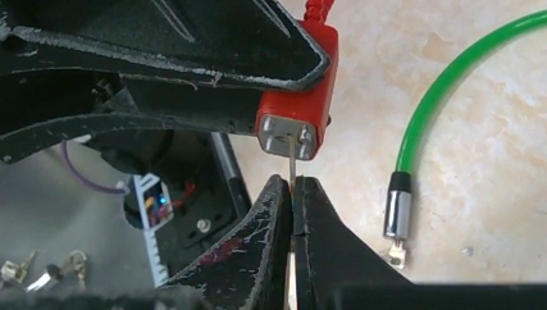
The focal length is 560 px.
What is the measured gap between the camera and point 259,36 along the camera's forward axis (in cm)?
14.9

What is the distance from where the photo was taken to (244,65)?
0.479 ft

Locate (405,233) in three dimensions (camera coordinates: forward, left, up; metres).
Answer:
(0.469, -0.112, -0.066)

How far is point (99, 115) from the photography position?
7.58 inches

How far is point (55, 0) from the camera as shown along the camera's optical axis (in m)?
0.16

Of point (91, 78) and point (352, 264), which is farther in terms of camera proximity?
point (91, 78)

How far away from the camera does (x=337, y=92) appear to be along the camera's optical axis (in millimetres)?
577

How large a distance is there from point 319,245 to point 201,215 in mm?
515

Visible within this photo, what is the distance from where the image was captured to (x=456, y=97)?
19.69 inches

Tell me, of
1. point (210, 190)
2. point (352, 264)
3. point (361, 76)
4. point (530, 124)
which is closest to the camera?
point (352, 264)

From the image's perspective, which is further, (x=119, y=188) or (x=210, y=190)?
(x=119, y=188)

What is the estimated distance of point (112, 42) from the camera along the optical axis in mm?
149

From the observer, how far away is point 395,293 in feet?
0.11

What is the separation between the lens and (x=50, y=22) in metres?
0.16

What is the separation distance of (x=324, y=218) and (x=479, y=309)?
77 mm

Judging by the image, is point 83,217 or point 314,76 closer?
point 314,76

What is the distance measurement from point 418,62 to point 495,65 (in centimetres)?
7.6

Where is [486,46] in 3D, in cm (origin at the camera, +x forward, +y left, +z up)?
(49.6, -19.8, 10.0)

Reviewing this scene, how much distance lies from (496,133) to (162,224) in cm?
37.1

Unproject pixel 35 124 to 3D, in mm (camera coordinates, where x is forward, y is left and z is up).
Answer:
(194, 81, 11)

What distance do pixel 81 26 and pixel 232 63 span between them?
1.76 inches

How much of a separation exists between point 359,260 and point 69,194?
0.72 metres

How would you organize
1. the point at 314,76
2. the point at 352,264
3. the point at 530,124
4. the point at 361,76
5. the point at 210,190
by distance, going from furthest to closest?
1. the point at 210,190
2. the point at 361,76
3. the point at 530,124
4. the point at 314,76
5. the point at 352,264
